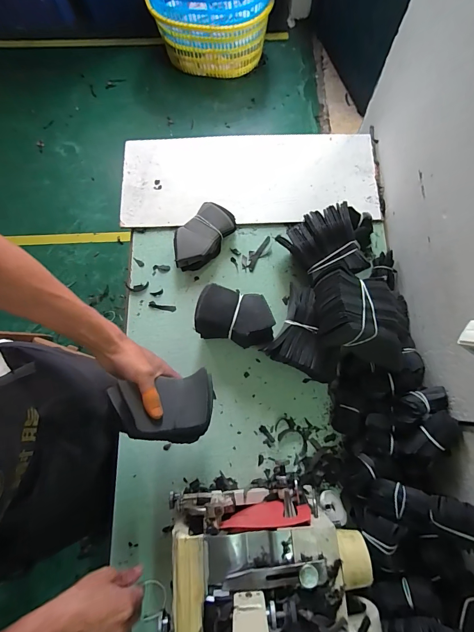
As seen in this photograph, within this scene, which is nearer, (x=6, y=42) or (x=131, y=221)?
(x=131, y=221)

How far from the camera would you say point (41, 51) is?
5.569 ft

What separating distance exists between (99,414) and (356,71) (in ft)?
6.594

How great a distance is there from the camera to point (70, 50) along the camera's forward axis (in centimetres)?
169.9

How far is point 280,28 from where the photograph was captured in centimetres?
166.4

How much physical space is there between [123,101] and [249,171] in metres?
1.258

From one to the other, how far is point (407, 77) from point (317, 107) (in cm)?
113.3

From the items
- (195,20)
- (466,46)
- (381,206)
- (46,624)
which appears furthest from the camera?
(195,20)

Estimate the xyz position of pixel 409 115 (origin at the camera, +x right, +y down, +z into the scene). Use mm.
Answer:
(324, -376, 608)

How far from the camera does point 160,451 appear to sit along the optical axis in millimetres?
572

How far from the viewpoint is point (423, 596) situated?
45.2 cm

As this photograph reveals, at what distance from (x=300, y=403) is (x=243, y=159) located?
20.64 inches

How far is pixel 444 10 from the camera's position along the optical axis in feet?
1.628

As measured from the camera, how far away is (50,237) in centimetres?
144.0

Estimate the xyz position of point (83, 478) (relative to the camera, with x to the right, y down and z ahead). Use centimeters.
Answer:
(-22.2, 23.5, 46.9)

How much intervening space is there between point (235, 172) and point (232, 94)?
1.180 metres

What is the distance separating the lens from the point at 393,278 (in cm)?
63.7

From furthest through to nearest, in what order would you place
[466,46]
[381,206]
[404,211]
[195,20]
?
[195,20]
[381,206]
[404,211]
[466,46]

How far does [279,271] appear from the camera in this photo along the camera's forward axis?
0.664 metres

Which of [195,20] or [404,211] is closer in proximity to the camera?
[404,211]

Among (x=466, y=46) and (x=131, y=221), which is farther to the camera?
(x=131, y=221)

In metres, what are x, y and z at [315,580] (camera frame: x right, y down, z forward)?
(0.095, 0.320, 0.391)

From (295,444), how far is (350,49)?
1.922 meters
